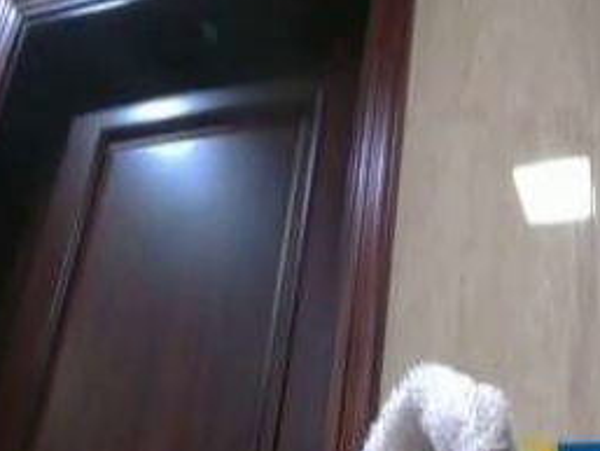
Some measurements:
**Question:** Measure the straight-line distance from the surface at (x=234, y=106) to the surface at (x=199, y=426). In metres, please. A rough figure will do. Just the number.
**Answer:** 0.4

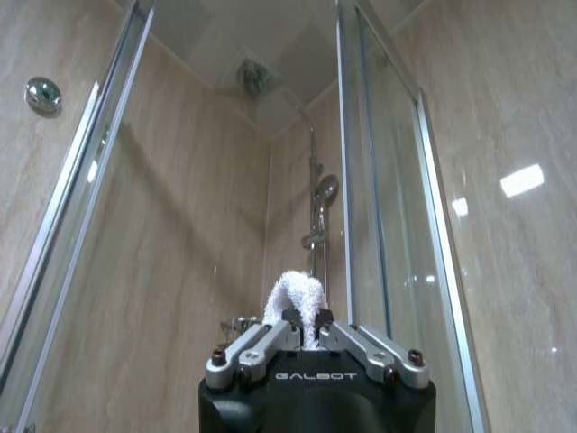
**Question:** Measure the straight-line distance from the surface at (x=163, y=367) to the surface at (x=48, y=266). In metres, please. A rough figure will do. Just the number.
**Answer:** 0.6

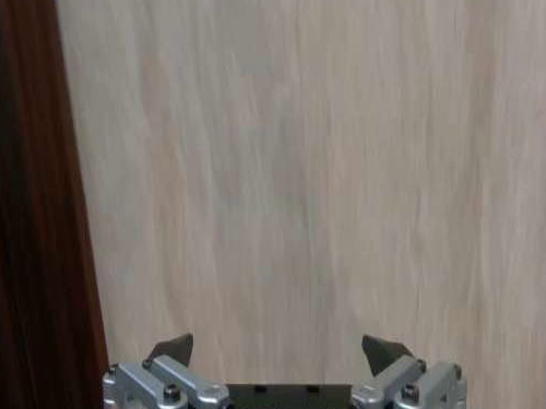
**Question:** Measure the straight-line distance from the surface at (x=506, y=350) to the surface at (x=72, y=98). In metres, please. A rough figure will do. Just the number.
**Answer:** 0.5

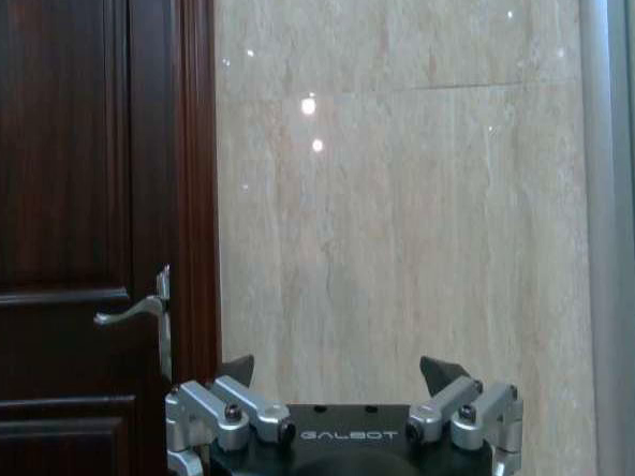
**Question:** Measure the straight-line distance from the surface at (x=576, y=425) to the surface at (x=24, y=401). In metres, please. A rough figure will do. Just the number.
**Answer:** 0.9

